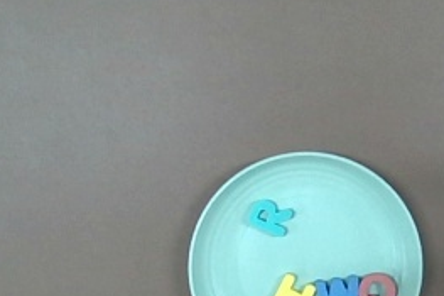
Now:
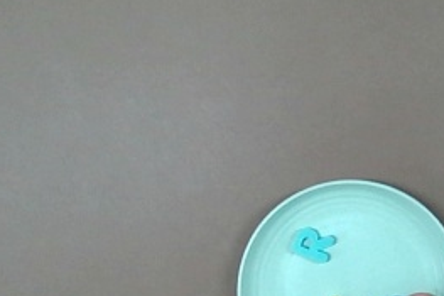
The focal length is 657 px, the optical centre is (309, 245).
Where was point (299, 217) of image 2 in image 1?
[257, 188]
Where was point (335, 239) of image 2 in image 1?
[293, 212]
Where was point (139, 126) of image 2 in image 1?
[89, 80]
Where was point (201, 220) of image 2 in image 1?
[153, 186]
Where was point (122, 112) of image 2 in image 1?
[71, 64]
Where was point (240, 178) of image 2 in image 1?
[197, 143]
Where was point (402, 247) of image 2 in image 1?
[362, 225]
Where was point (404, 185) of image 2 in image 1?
[367, 160]
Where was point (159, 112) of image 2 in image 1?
[112, 67]
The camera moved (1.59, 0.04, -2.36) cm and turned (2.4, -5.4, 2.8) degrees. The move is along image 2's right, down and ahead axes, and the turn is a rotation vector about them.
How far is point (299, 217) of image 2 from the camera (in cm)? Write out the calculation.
In image 1: (257, 188)
Lens distortion: small
With the camera's turn undone = (257, 188) rotated by (-2.4, 5.4, -2.8) degrees = (317, 217)
Parallax in x = 317 - 299 = 18 px
Pixels from centre = 317 - 309 = 8 px
Depth = (focal length * move right - pixels from centre * move ahead) / parallax = (657 * 1.59 - 8 * (-2.36)) / 18 = (1044.63 - (-18.88)) / 18 = 1063.51 / 18 = 59.1 cm
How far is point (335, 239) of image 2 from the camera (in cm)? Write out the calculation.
In image 1: (293, 212)
Lens distortion: small
With the camera's turn undone = (293, 212) rotated by (-2.4, 5.4, -2.8) degrees = (354, 239)
Parallax in x = 354 - 335 = 19 px
Pixels from centre = 354 - 309 = 45 px
Depth = (focal length * move right - pixels from centre * move ahead) / parallax = (657 * 1.59 - 45 * (-2.36)) / 19 = (1044.63 - (-106.2)) / 19 = 1150.83 / 19 = 60.6 cm
